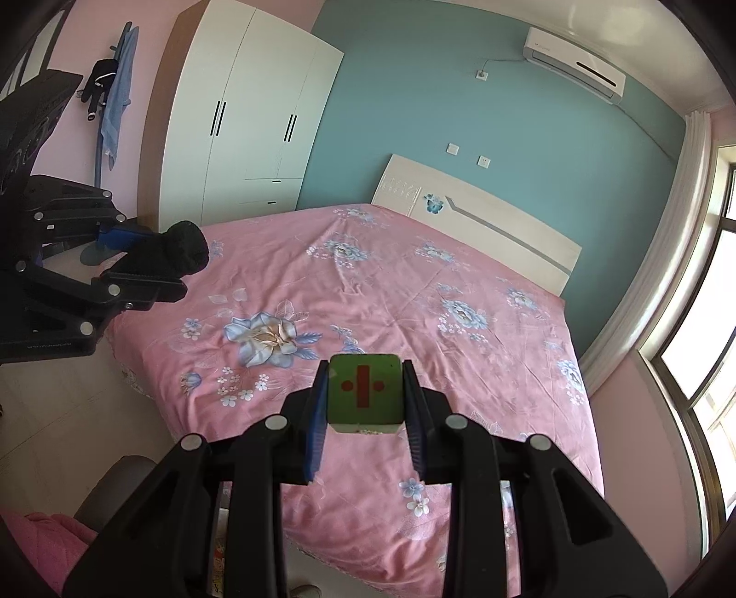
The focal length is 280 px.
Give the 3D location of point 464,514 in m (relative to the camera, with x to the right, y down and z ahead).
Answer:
(0.022, 0.046, 0.046)

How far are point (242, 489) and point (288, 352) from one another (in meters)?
0.629

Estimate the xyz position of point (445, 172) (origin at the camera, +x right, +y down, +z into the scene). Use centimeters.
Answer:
(66.8, -106.9, 210.9)

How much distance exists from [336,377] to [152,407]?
1226 millimetres

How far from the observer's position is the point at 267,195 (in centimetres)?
246.0

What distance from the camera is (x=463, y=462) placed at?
0.203ft

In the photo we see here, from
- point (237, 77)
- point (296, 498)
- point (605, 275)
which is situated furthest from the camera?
point (605, 275)

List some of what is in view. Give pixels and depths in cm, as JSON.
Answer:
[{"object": "black sleeve", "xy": [184, 246], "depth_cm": 12.8}, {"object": "white wardrobe", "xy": [249, 115], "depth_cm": 173.8}]

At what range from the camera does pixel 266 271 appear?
928mm

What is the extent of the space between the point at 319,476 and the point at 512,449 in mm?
454

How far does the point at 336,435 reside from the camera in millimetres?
504

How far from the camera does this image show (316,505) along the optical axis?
384 mm

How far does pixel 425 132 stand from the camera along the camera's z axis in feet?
6.764

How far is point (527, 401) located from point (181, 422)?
95.3 centimetres

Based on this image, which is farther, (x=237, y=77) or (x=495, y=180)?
(x=495, y=180)

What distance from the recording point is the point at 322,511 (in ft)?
1.241

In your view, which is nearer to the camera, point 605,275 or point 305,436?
point 305,436

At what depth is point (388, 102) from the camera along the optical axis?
209.1 centimetres
